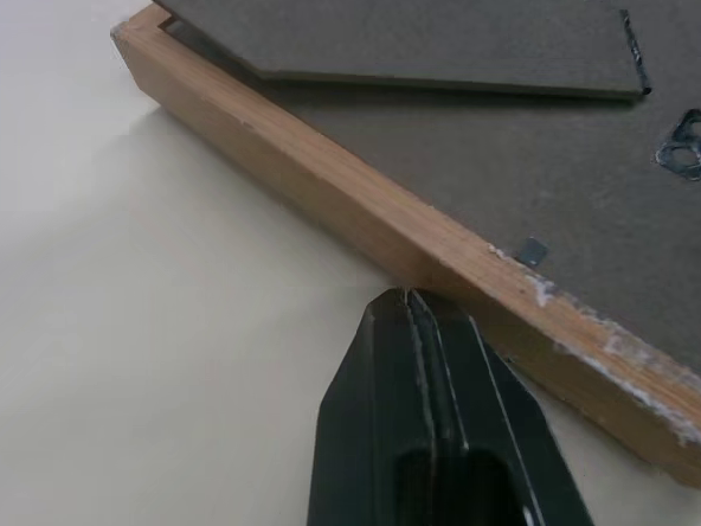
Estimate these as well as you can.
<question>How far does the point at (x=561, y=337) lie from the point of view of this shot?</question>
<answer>Its depth is about 81mm.</answer>
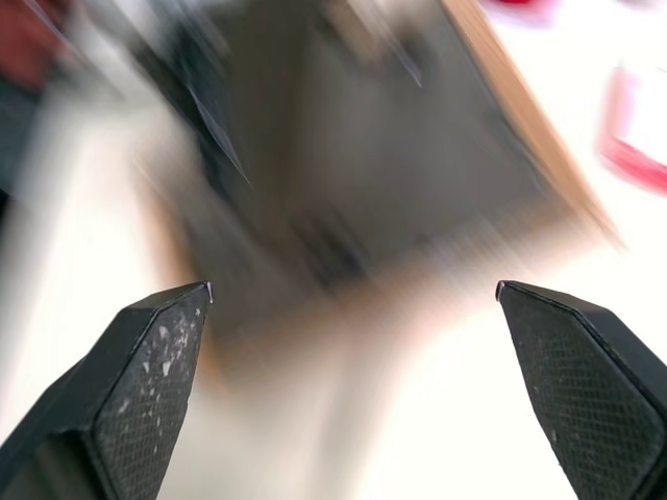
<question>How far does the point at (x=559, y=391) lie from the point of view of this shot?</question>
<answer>Its depth is about 77mm.</answer>
